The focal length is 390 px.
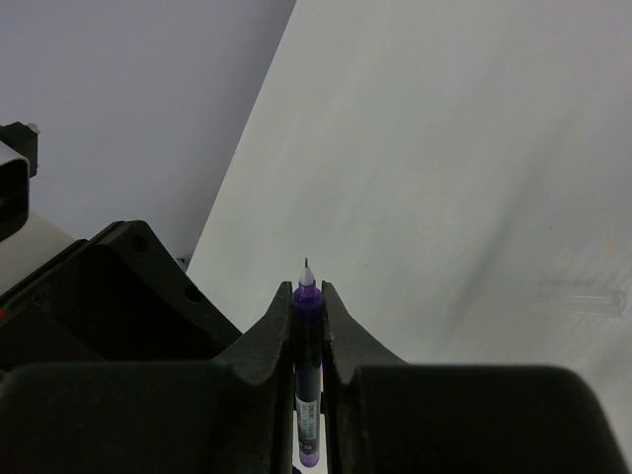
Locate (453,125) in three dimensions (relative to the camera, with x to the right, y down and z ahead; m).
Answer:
(0.109, -0.087, 0.299)

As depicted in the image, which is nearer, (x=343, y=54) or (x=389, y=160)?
(x=389, y=160)

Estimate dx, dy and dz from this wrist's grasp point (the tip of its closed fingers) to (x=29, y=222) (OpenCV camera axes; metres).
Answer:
(-0.118, -0.027, 0.011)

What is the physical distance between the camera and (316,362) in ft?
0.38

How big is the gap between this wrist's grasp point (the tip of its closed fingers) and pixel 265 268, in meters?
0.32

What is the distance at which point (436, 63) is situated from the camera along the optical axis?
0.32m

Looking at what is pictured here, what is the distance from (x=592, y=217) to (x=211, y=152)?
555 mm

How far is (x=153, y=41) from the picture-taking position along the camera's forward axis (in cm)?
52.8

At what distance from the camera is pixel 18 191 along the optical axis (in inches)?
5.71

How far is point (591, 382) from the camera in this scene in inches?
7.96

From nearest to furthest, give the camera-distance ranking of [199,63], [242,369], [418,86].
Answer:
[242,369]
[418,86]
[199,63]

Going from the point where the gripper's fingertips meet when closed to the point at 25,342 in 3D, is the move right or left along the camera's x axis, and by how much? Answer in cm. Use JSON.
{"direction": "left", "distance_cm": 9.4}

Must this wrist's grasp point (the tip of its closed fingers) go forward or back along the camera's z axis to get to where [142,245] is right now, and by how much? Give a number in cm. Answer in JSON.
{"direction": "forward", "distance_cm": 2.0}

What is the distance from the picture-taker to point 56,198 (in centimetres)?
55.7

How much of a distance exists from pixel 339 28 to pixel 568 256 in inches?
14.06

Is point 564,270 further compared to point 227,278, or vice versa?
point 227,278

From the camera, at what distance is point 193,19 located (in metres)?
0.54

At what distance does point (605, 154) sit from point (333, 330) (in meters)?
0.21

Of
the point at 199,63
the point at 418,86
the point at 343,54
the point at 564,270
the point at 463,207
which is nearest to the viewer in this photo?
the point at 564,270

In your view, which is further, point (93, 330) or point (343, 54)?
point (343, 54)

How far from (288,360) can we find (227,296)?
462 millimetres

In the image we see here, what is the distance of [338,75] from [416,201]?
0.20m

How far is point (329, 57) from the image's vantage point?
0.45 metres

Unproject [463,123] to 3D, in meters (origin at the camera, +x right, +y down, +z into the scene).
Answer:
(0.114, -0.087, 0.292)

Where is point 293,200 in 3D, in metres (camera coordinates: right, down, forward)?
(-0.023, -0.043, 0.446)

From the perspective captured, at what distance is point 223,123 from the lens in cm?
63.0

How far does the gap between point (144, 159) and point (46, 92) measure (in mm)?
147
